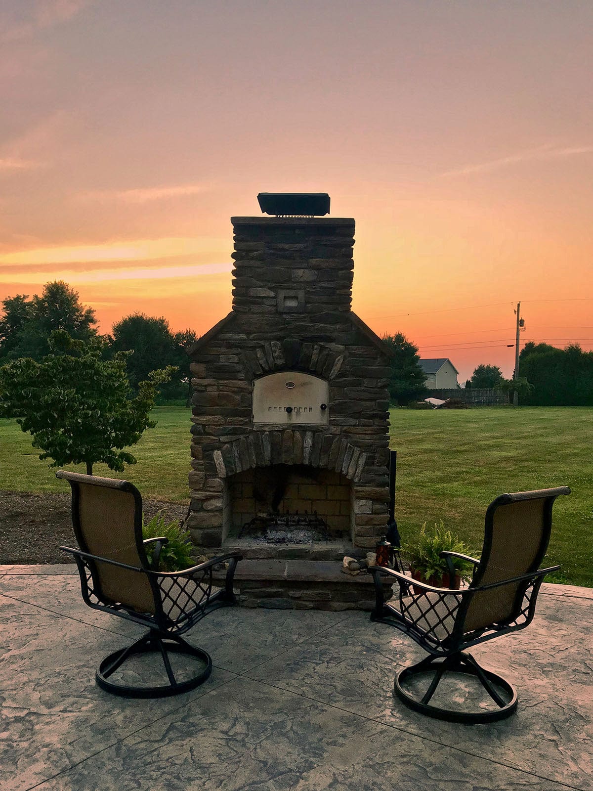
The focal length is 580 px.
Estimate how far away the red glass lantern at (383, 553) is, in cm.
572.3
